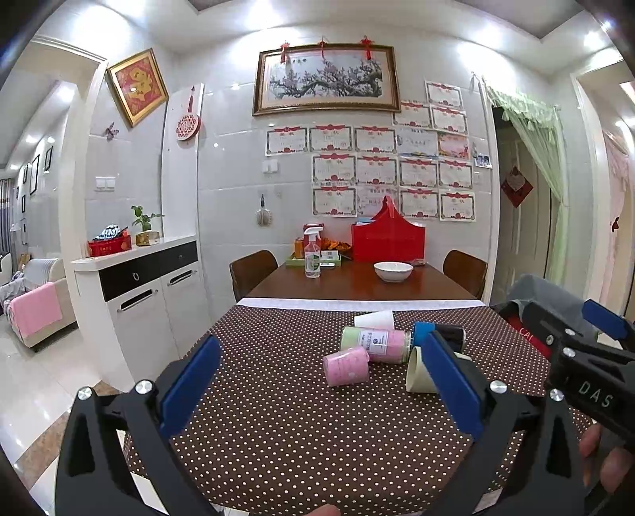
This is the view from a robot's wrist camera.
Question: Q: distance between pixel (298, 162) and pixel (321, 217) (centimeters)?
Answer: 38.9 centimeters

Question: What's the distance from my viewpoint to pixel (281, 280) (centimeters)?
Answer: 102.9 centimeters

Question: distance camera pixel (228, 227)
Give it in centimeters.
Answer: 159.7 centimeters

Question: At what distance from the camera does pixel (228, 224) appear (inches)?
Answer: 62.6 inches

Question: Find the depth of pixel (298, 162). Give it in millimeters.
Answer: 1454 millimeters

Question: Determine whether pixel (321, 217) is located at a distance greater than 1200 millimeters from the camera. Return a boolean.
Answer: True

